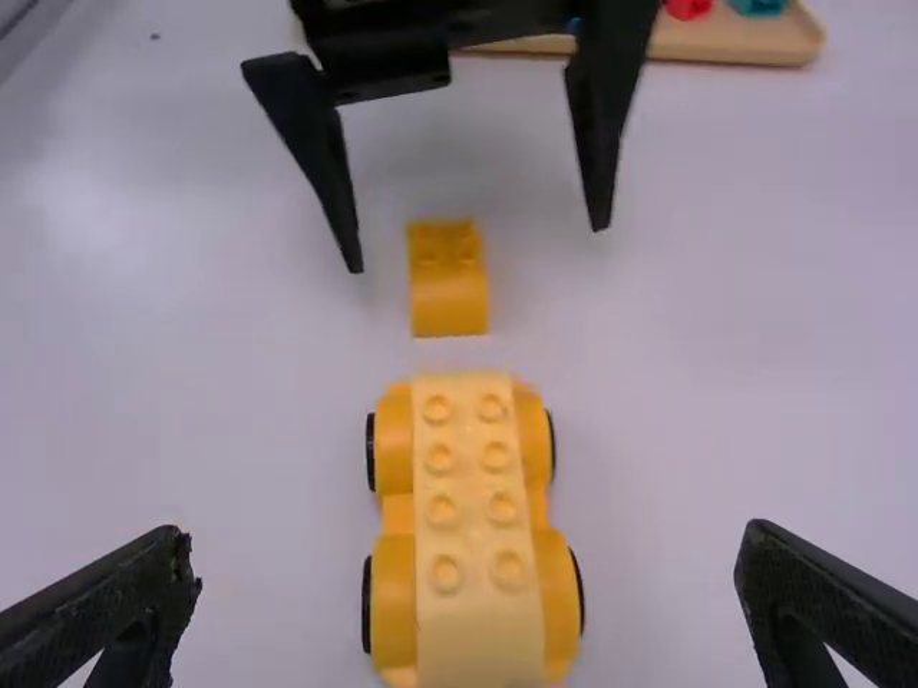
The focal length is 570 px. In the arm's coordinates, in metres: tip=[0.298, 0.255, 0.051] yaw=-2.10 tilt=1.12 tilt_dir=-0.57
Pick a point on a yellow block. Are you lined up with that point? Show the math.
Yellow block: at (445, 250)
Spot straight below the gripper: (450, 628)
Error right in the image ≈ -0.002 m
Error up in the image ≈ 0.147 m
Image right, in the arm's axes = (cos(yaw), sin(yaw)) = (cos(-2.10), sin(-2.10)) = (-0.505, -0.863)
Image up, in the arm's axes = (-sin(yaw), cos(yaw)) = (0.863, -0.505)
Move = error right × image right + error up × image up = -0.002 × (-0.505, -0.863) + 0.147 × (0.863, -0.505) = (0.128, -0.073) m
Goal = tip + move = (0.298, 0.255) + (0.128, -0.073) = (0.426, 0.182) m
Distance to move = √(0.128² + (-0.073)²) = 0.147 m
Lined up (within 0.02 m)? 0.147 ≥ 0.02, so no
